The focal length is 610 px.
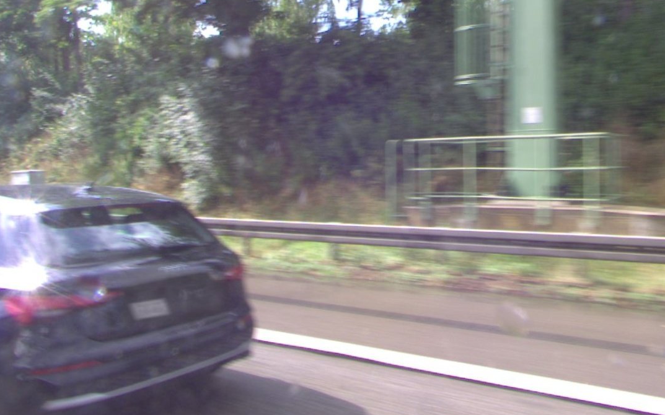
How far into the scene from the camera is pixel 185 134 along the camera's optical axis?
17.9 meters

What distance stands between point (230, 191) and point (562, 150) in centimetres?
811

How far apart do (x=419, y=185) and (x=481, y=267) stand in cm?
454

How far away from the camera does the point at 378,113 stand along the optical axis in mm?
15469

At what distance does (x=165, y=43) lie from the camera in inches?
966

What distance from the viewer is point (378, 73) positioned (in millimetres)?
16596

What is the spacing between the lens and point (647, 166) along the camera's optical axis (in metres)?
10.8

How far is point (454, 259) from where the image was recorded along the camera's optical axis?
907 cm

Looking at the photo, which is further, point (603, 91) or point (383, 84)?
point (383, 84)

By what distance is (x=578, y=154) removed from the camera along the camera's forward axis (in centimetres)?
1136

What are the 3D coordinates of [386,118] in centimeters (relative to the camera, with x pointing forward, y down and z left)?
(1455, -207, -131)

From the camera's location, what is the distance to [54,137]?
2525cm

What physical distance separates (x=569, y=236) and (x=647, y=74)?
15.0 ft

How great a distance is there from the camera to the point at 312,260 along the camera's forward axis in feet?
34.1

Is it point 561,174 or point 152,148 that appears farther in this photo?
point 152,148

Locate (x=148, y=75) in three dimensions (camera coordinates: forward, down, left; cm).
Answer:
(2202, -454, 648)

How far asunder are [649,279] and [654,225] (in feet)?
4.09

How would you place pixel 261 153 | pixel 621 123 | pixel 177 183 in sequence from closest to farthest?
pixel 621 123 < pixel 261 153 < pixel 177 183

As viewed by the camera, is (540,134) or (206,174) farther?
(206,174)

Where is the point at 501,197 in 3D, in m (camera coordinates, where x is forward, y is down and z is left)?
(9.73, -0.15, -2.76)

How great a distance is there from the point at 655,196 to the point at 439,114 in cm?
540

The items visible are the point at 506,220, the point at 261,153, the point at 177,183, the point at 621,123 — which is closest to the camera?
the point at 506,220

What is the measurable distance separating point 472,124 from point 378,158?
2.43 metres
